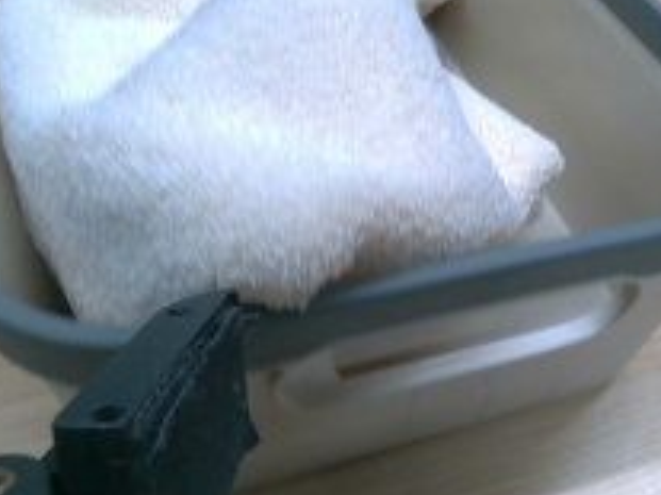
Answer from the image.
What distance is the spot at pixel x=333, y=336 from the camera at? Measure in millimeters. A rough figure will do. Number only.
131
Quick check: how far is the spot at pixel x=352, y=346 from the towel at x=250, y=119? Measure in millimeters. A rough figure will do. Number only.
54
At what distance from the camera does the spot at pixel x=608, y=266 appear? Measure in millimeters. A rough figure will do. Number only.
142
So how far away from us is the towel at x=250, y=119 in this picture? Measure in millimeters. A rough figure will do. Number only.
133
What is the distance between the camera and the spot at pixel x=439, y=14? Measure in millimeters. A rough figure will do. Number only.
339
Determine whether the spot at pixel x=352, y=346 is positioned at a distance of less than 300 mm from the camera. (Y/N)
Y
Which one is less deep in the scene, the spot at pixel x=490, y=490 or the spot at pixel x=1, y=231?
spot at pixel x=1, y=231
